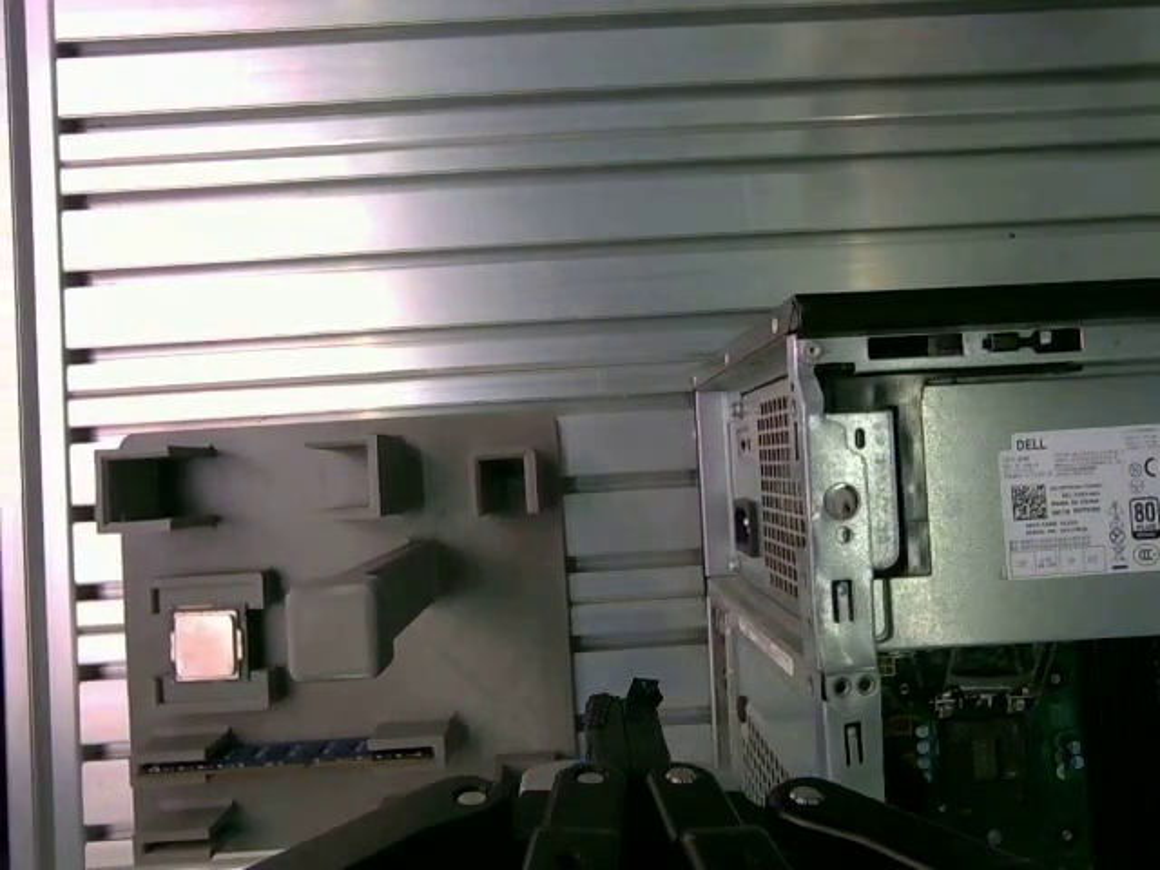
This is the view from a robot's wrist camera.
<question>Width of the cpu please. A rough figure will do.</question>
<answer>About 3 cm across.</answer>
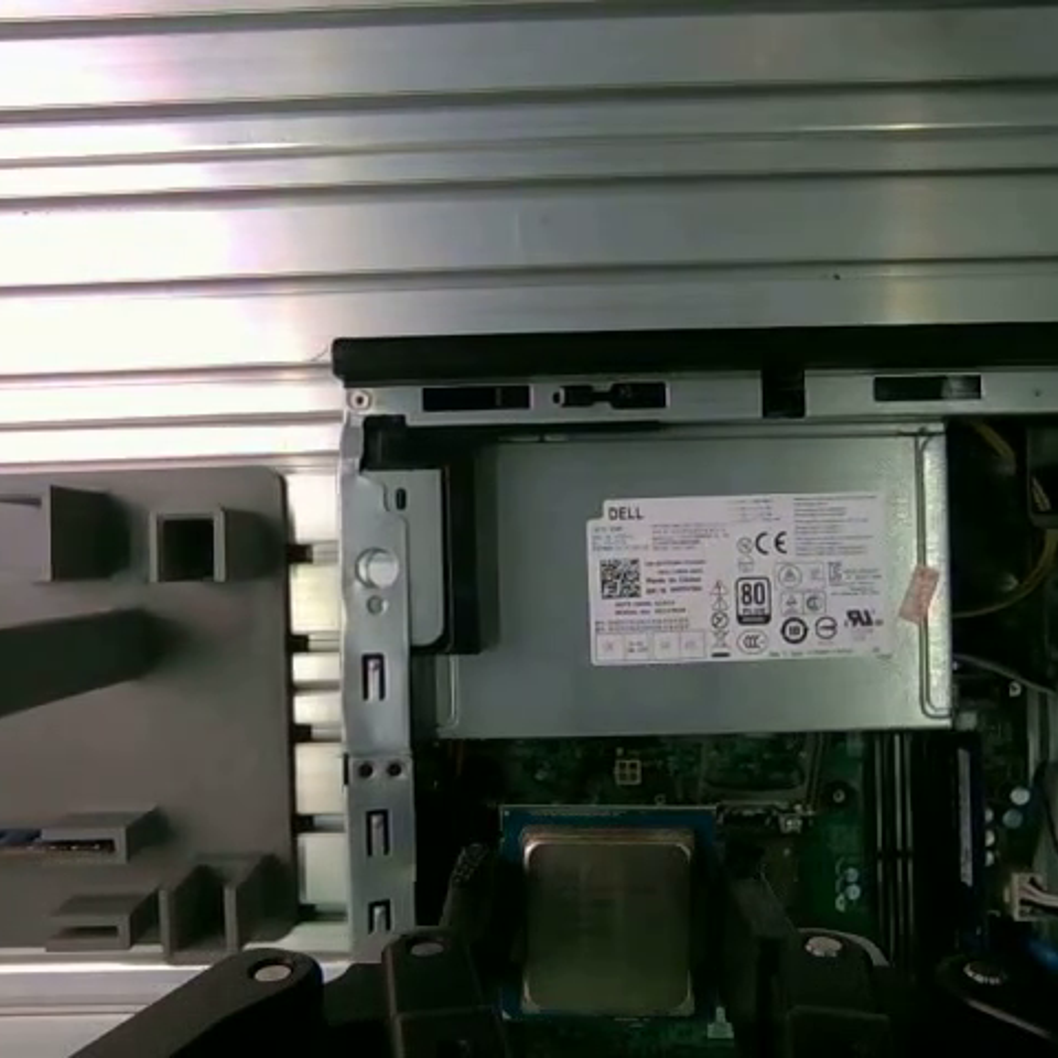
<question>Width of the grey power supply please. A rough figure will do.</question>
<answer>About 11 cm across.</answer>
